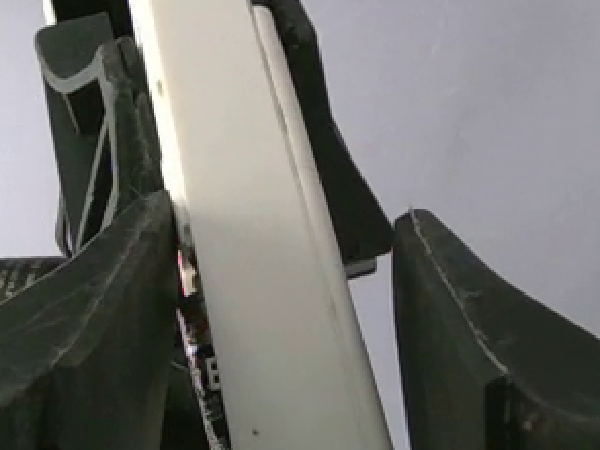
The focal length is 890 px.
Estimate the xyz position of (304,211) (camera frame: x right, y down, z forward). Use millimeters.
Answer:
(1, -2, 133)

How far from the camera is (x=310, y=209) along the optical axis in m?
0.13

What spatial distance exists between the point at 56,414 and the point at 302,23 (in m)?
0.10

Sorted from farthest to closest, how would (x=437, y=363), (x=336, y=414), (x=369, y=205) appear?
(x=369, y=205), (x=336, y=414), (x=437, y=363)

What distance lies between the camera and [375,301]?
2.407 feet

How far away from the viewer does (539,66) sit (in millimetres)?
715

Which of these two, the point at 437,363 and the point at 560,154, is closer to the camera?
the point at 437,363

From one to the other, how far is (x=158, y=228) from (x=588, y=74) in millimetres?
658

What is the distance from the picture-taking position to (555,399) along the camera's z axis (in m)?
0.07

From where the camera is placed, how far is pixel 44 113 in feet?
2.21

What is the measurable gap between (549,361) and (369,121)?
0.63m

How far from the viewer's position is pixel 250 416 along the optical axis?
0.397 feet

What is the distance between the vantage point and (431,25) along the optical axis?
2.283 feet

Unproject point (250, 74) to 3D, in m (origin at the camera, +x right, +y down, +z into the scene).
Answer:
(-0.008, -0.025, 0.144)

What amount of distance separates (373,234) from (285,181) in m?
0.07

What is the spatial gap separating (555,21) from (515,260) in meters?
0.20

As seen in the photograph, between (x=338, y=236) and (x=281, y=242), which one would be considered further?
(x=338, y=236)

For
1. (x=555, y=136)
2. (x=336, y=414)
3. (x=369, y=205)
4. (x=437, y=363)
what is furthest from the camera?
(x=555, y=136)

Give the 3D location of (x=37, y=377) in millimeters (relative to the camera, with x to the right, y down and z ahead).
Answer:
(-22, 13, 77)

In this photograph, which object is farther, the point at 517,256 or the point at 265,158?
the point at 517,256

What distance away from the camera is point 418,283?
0.11 m

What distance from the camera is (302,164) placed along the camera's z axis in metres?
0.14

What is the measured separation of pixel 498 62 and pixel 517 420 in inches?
26.69
